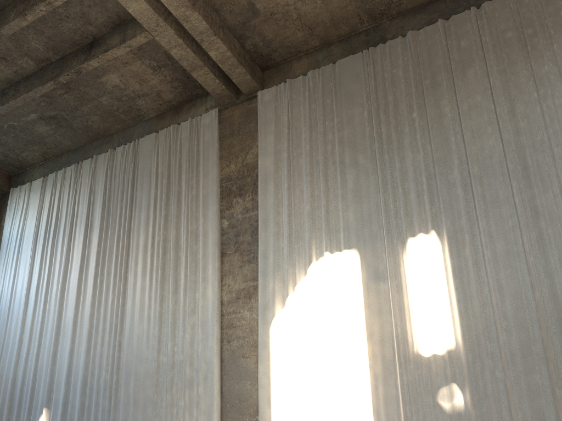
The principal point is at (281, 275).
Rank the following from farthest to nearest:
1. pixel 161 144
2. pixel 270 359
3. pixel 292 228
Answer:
1. pixel 161 144
2. pixel 292 228
3. pixel 270 359

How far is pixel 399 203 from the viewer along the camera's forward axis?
28.1 ft

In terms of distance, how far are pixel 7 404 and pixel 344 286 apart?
29.6 ft

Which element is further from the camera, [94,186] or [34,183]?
[34,183]

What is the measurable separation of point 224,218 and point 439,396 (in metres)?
5.77

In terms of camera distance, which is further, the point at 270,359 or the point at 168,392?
the point at 168,392

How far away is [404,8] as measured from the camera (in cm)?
971

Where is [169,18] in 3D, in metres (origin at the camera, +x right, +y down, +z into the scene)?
(-2.17, -5.01, 9.40)

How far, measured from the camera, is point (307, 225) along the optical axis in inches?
364

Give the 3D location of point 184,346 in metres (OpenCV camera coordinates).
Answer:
(-1.99, 1.45, 9.90)

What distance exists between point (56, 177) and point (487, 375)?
12.3m

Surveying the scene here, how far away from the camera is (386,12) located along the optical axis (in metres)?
9.80

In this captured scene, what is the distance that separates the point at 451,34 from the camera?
898cm

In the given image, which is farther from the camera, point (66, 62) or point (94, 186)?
point (94, 186)

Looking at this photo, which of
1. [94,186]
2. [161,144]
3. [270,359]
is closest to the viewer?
[270,359]

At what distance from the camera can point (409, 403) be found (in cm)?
755

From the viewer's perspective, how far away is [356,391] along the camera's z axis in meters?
7.95

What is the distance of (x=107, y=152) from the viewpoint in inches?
512

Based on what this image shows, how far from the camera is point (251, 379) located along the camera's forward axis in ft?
29.9

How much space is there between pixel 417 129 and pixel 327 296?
11.3 feet

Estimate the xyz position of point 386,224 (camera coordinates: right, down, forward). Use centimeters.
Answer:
(186, -90, 848)

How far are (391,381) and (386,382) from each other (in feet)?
0.30

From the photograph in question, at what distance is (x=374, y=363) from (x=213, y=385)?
10.5 feet
